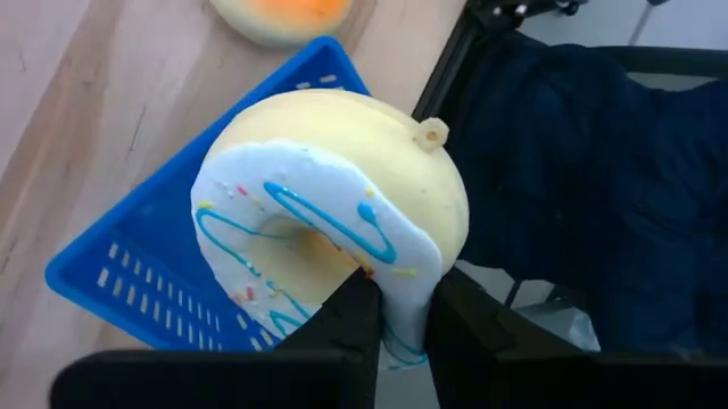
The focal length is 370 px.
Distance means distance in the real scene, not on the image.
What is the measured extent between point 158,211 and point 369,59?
0.16 m

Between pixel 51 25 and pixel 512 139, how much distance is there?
331 mm

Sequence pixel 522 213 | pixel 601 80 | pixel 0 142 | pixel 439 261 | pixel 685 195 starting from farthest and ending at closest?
pixel 522 213 → pixel 601 80 → pixel 685 195 → pixel 0 142 → pixel 439 261

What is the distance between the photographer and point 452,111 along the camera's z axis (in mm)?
302

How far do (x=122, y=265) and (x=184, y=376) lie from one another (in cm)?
16.6

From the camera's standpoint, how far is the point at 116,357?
0.113 feet

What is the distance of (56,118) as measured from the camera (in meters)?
0.17

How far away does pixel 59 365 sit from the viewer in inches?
7.51

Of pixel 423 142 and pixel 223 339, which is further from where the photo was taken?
pixel 223 339

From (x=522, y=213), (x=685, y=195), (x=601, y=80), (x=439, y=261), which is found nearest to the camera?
(x=439, y=261)

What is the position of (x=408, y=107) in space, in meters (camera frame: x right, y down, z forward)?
(0.030, -0.073, 0.268)

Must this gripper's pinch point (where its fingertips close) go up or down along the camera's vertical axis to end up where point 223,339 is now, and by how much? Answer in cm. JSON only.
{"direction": "down", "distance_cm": 5.6}

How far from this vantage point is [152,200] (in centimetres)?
19.0

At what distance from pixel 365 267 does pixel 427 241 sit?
0.02 metres

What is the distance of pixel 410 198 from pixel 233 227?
0.05 m

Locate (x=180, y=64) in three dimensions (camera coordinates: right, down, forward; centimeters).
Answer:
(-9.5, -7.3, 18.5)

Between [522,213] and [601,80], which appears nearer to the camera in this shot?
[601,80]

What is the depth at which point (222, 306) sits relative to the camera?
22.6 cm

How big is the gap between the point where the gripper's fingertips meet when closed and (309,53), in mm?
104

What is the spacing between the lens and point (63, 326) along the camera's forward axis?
0.614 feet

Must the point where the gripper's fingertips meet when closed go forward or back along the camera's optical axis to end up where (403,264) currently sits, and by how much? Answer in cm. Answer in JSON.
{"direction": "back", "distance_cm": 2.9}

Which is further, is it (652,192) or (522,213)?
(522,213)

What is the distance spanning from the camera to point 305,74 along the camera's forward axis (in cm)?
17.2

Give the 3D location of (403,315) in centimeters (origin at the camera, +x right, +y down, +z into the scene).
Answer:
(0.9, 2.6, 8.9)

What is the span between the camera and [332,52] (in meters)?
0.17

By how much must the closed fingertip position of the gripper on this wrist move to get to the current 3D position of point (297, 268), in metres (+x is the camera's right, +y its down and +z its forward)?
(-0.032, 0.000, 0.004)
